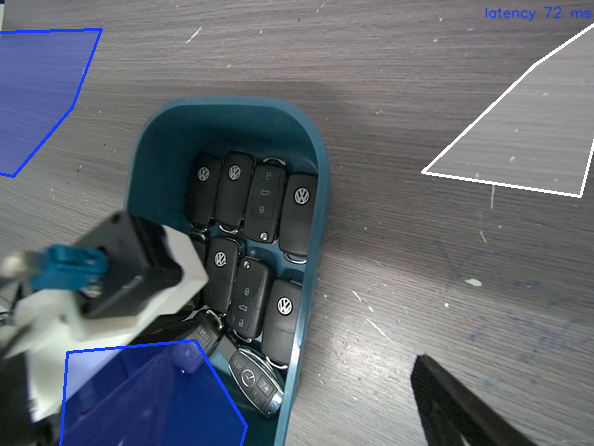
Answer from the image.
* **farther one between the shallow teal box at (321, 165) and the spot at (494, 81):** The spot at (494, 81)
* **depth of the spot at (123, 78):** 316mm
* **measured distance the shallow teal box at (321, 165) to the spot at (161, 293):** 102mm
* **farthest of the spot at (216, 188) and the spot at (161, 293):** The spot at (216, 188)
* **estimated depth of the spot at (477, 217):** 170mm
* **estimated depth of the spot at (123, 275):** 109mm
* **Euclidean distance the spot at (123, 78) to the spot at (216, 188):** 217mm
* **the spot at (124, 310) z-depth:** 116mm
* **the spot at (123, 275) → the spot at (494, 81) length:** 245mm
